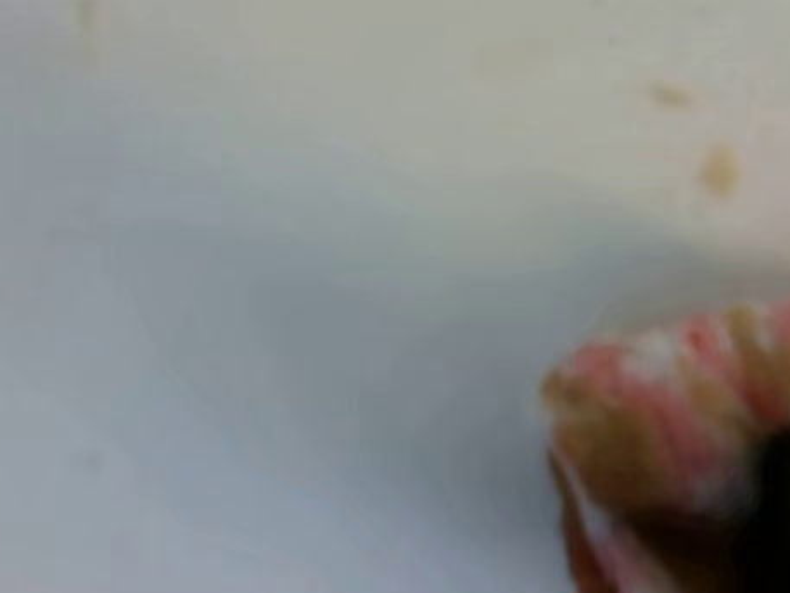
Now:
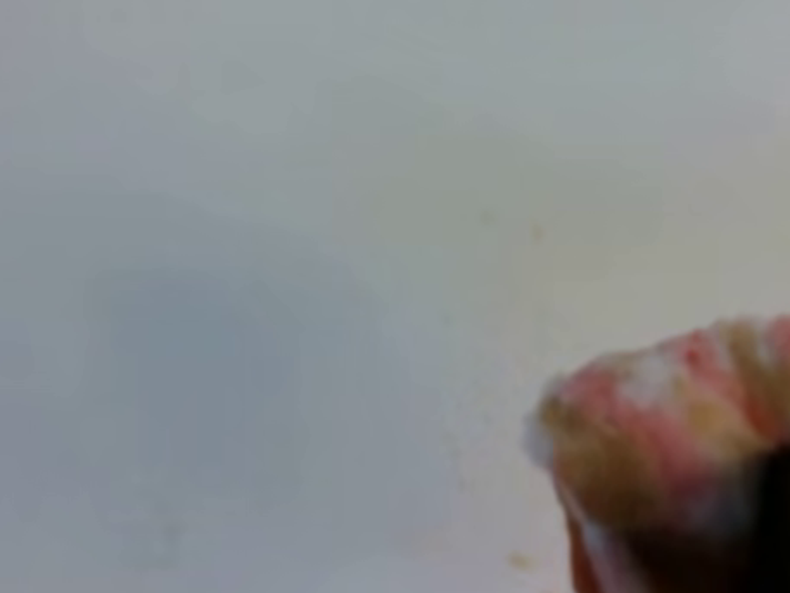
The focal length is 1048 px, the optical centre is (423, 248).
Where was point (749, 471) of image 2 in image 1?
on the gripper
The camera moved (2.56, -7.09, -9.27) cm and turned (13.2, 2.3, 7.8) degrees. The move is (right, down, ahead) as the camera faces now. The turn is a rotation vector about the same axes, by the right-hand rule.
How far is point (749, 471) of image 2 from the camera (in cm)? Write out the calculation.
Match in image 1: it moves with the camera, so can't triangulate
Depth by eye ≈ 9.3 cm
